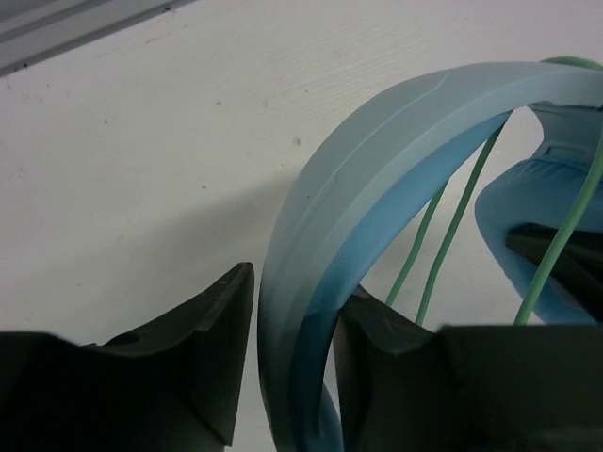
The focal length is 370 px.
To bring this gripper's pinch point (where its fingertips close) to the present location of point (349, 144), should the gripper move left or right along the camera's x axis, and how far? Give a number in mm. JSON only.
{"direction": "right", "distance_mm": 19}

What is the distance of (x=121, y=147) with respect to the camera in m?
0.343

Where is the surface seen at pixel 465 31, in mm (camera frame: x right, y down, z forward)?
(160, -198, 360)

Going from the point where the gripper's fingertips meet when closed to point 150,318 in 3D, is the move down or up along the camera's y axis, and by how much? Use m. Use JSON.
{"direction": "down", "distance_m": 0.067}

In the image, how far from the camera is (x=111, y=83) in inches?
13.45

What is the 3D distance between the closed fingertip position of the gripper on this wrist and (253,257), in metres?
0.207

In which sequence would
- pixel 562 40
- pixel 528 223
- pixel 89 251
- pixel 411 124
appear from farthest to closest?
pixel 562 40
pixel 89 251
pixel 528 223
pixel 411 124

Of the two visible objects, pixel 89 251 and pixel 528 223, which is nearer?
pixel 528 223

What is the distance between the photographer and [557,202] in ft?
0.473

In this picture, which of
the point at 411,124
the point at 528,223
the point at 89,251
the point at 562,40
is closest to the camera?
the point at 411,124

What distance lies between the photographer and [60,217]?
0.340m

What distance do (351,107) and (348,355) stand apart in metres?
0.308

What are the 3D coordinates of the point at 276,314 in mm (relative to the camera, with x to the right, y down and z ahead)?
(-8, 24, 106)

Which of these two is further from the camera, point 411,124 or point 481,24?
point 481,24

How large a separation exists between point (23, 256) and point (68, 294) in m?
0.054

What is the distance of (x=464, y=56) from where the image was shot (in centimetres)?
36.0

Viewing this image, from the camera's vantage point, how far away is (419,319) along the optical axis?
361 mm

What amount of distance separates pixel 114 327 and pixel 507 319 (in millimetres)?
385

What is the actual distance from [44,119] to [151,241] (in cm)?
15.0

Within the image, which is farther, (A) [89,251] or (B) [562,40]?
(B) [562,40]

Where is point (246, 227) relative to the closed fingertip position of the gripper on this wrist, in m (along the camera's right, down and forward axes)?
(-0.049, -0.020, 0.201)

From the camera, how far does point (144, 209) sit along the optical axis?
34.5 centimetres

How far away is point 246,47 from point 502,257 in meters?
0.295

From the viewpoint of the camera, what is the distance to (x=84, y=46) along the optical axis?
34.0 cm

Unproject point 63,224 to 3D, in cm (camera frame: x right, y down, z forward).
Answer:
(-22.5, -0.6, 34.0)

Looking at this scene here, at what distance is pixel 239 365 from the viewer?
0.126 m

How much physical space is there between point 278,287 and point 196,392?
0.129 feet
